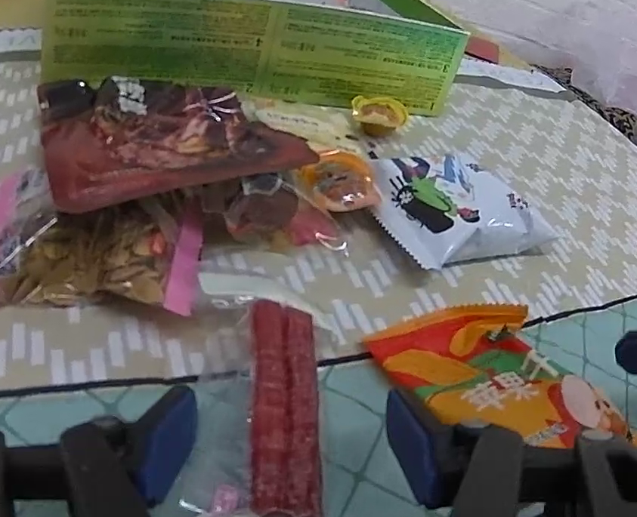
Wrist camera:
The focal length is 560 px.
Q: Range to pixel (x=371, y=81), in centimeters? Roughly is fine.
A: 37 centimetres
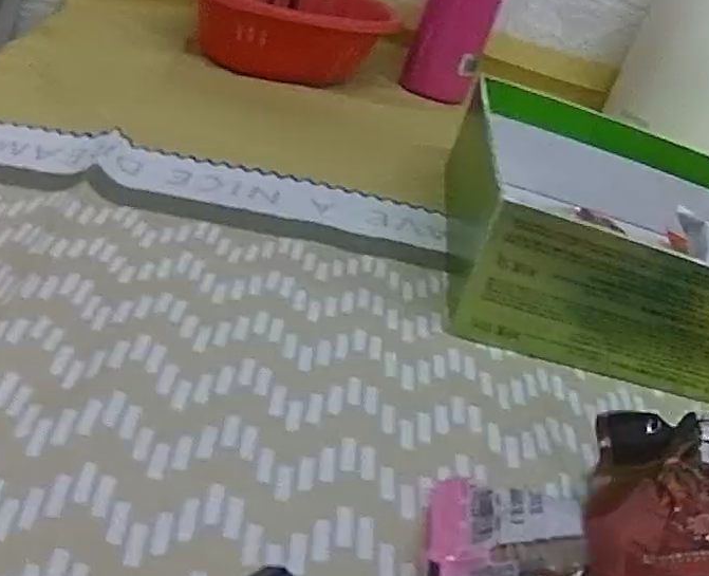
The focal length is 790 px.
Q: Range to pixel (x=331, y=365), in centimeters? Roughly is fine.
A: 31 centimetres
